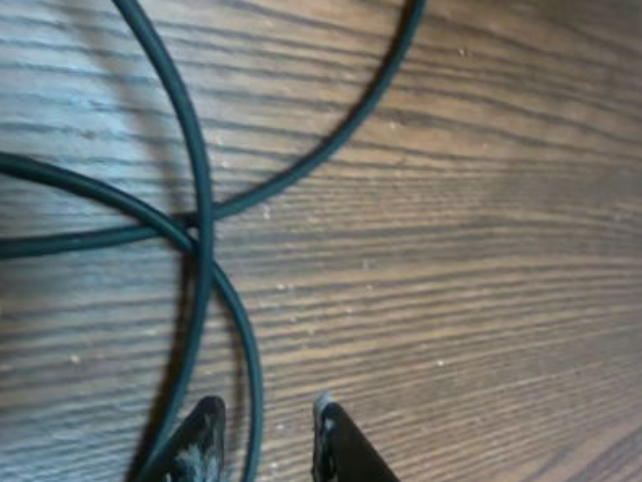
Q: Judging by depth only, is the surface at (188, 455) nearer to the viewer than the surface at (464, 336)? Reply YES or NO.
A: YES.
Q: From this vantage point, how far off is the surface at (381, 67)?
A: 0.152 m.
Q: So how far away from us is the surface at (370, 357) in this picture?
A: 0.155 m.
Q: Identify the one closer to the camera: the surface at (38, 245) or the surface at (563, 476).
A: The surface at (38, 245).
Q: What's the depth of the surface at (140, 460) in this frame?
A: 0.118 m.
